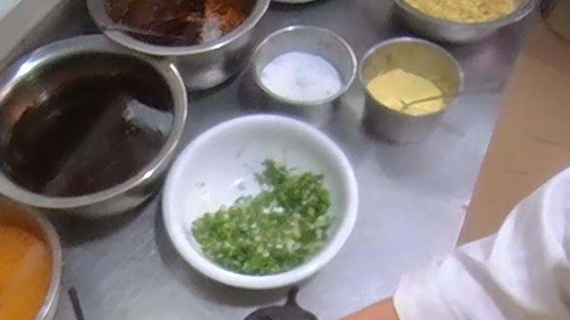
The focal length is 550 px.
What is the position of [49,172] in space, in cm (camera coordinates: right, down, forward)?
(-32.0, 1.7, 74.4)

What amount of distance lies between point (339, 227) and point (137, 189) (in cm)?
27.4

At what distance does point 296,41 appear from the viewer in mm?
863

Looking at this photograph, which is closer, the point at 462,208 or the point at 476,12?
the point at 462,208

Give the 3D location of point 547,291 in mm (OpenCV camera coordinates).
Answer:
(190, 95, 395)

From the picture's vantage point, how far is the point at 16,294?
68.2cm

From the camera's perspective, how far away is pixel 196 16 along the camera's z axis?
34.82 inches

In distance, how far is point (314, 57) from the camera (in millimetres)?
852

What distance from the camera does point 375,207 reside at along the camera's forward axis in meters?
0.785

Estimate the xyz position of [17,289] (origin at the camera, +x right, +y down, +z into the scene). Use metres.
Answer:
(-0.335, 0.162, 0.684)

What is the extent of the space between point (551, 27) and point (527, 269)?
6.209 feet

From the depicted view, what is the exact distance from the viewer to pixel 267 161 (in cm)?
79.1

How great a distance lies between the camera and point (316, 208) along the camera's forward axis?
74.0 cm

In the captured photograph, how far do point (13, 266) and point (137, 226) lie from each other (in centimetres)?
15.9

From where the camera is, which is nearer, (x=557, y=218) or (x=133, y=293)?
(x=557, y=218)

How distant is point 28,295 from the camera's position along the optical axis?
0.683 metres

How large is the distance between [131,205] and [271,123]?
0.225 metres

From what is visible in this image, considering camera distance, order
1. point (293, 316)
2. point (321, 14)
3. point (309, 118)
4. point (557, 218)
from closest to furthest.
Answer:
point (557, 218) → point (293, 316) → point (309, 118) → point (321, 14)

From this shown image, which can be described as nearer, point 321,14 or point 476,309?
point 476,309

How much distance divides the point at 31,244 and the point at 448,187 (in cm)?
58.6

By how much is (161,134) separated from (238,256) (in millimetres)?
204

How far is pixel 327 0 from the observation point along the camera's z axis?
3.257ft

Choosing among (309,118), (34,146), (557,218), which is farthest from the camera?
(309,118)
